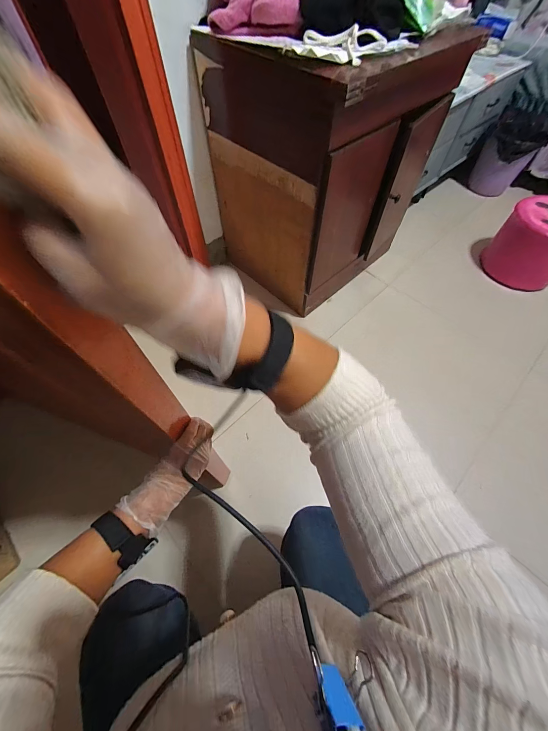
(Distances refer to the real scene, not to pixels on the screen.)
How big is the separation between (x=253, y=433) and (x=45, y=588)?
2.113ft

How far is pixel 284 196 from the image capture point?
82.2 centimetres

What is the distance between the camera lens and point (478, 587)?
157mm

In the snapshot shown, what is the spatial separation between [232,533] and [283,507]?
0.15 m

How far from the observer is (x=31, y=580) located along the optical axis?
277 mm

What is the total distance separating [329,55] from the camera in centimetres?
55.4

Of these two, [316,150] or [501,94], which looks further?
[501,94]

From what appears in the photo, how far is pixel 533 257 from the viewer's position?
1130mm

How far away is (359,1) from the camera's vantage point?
1.919 feet

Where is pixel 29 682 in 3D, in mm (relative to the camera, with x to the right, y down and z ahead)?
(-202, 262, 233)

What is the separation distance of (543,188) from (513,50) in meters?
0.65

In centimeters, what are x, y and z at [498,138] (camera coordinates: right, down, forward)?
(112.4, -113.6, 141.1)

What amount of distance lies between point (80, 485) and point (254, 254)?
99.7cm

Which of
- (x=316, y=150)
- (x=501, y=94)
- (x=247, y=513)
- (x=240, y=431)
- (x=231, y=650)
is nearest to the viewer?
(x=231, y=650)

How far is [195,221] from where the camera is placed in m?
1.03

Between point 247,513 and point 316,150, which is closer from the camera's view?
point 316,150

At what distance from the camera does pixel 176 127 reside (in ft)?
2.69

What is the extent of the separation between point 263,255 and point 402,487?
1026mm

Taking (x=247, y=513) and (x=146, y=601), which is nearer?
(x=146, y=601)

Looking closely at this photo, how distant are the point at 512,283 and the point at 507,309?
0.12 m

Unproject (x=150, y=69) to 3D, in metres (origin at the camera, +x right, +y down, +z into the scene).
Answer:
(-0.305, -0.730, 0.696)

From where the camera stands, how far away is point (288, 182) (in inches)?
30.34

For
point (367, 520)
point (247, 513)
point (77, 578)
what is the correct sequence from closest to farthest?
1. point (367, 520)
2. point (77, 578)
3. point (247, 513)
